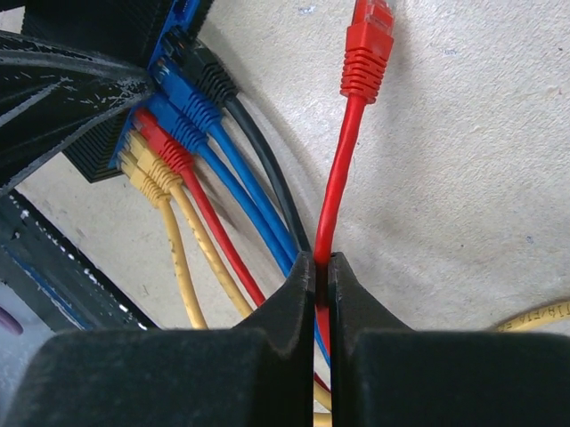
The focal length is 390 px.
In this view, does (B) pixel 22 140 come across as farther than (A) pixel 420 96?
Yes

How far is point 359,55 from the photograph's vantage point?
0.12m

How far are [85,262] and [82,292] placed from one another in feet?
0.11

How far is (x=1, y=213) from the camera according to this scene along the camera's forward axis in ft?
1.12

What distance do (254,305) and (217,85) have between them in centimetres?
11.8

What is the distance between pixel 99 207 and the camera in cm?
26.9

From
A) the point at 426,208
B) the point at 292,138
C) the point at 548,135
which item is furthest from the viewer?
the point at 292,138

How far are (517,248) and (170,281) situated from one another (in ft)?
0.68

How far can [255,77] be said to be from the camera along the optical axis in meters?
0.17

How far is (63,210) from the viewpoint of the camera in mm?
296

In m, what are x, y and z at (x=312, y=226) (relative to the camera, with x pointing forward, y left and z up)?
(0.178, -0.013, -0.006)

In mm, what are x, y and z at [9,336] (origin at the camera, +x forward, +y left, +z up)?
(446, 296, -134)

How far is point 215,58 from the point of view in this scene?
16.0cm

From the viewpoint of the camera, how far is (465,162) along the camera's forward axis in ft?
0.43

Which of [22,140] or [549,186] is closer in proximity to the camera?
[549,186]

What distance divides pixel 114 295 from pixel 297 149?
0.21 meters

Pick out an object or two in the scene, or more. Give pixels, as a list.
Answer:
- red cable (338, 169)

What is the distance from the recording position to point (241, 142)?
18.2 cm
